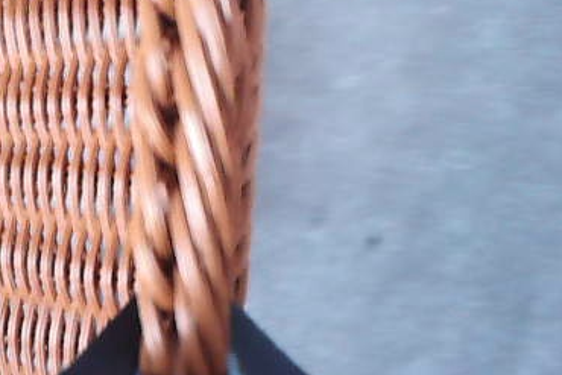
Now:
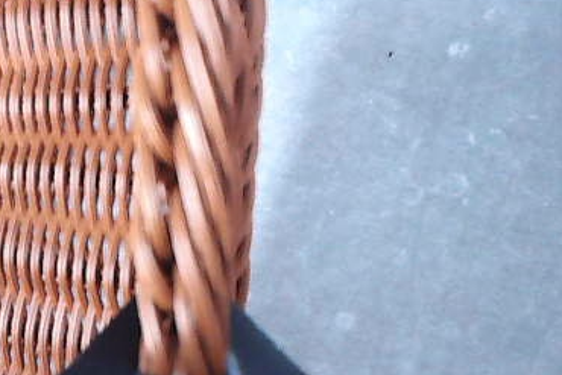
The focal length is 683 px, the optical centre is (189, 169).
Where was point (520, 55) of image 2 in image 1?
out of view
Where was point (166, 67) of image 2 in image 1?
moved
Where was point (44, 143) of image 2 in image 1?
moved
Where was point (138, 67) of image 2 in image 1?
moved
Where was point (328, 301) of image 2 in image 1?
[543, 94]
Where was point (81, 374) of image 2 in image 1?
on the gripper
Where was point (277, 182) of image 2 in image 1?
out of view
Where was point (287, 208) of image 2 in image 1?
out of view
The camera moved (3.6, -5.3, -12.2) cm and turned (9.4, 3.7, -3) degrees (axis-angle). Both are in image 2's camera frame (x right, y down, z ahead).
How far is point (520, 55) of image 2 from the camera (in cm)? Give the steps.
Match in image 1: out of view, so can't triangulate
Depth ~ 40.5 cm
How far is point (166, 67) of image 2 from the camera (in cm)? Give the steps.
Match in image 1: it moved, so can't triangulate
Depth ~ 9.8 cm
